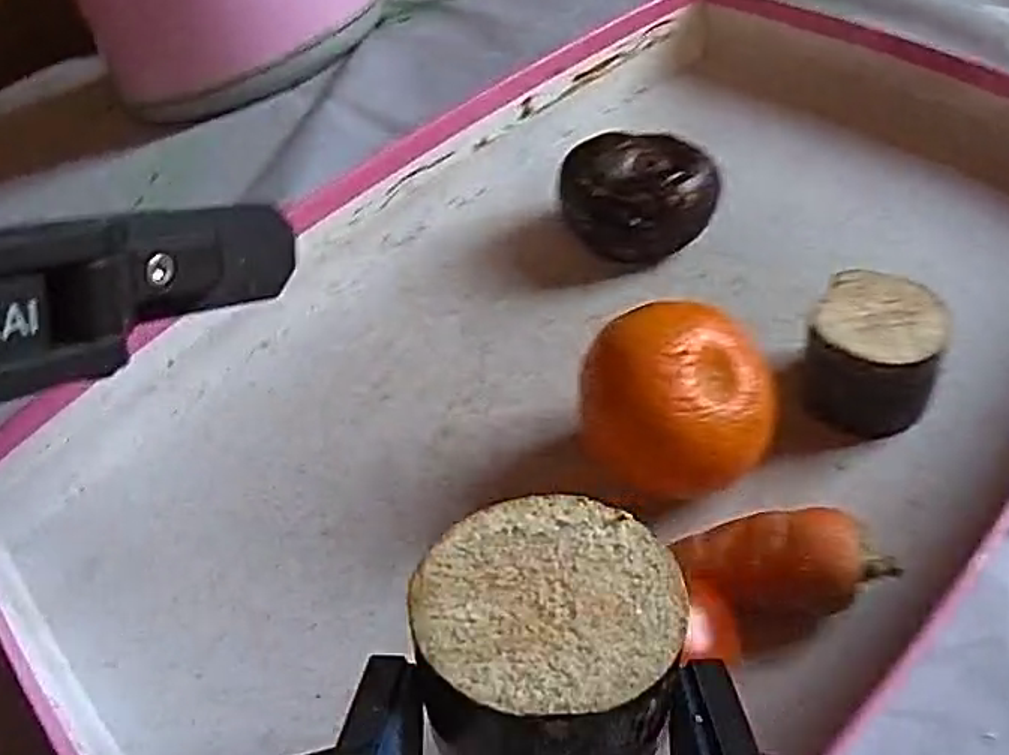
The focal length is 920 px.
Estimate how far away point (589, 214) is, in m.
0.24
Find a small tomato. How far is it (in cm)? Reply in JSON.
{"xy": [711, 622], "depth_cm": 15.3}
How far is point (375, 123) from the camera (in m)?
0.34
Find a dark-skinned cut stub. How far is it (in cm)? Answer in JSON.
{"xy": [877, 330], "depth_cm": 18.5}
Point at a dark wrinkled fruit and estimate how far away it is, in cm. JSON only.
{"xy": [637, 195], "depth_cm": 23.2}
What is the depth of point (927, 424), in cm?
19.7
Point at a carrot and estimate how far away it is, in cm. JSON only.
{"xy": [768, 556], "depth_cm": 16.2}
